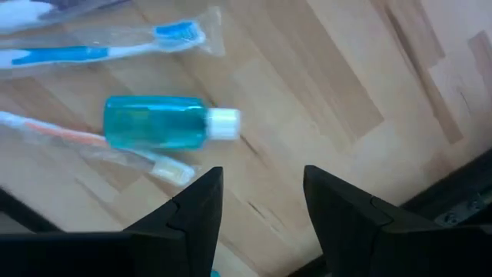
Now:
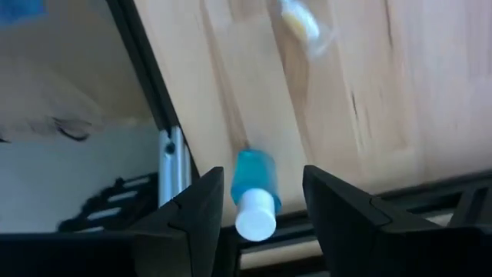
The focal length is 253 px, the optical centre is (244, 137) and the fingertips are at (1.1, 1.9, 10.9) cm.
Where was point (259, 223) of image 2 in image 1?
out of view
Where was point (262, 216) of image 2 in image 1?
out of view
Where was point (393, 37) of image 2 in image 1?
[257, 151]
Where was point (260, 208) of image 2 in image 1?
out of view
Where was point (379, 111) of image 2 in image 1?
[278, 205]
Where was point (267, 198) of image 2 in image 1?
out of view
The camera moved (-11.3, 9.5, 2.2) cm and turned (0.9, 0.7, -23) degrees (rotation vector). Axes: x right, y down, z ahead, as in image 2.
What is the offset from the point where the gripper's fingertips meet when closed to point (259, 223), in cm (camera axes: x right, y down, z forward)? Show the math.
Match in image 1: out of view, so can't triangulate
Depth ~ 15.2 cm
Right of the camera = (x - centre x) * depth / focal length = (259 - 244) * 15.2 / 253 = 0.9 cm
Down from the camera = (y - centre y) * depth / focal length = (223 - 137) * 15.2 / 253 = 5.2 cm
From the fingertips = (right, down, depth) - fingertips = (0.9, 5.2, 15.2) - (1.1, 1.9, 10.9) = (-0.2, 3.3, 4.3) cm
Between the fingers? no
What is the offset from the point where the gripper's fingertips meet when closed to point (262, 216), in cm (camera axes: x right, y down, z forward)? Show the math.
Match in image 1: out of view, so can't triangulate
Depth ~ 15.1 cm
Right of the camera = (x - centre x) * depth / focal length = (262 - 244) * 15.1 / 253 = 1.1 cm
Down from the camera = (y - centre y) * depth / focal length = (216 - 137) * 15.1 / 253 = 4.7 cm
From the fingertips = (right, down, depth) - fingertips = (1.1, 4.7, 15.1) - (1.1, 1.9, 10.9) = (0.0, 2.8, 4.2) cm
Between the fingers? no
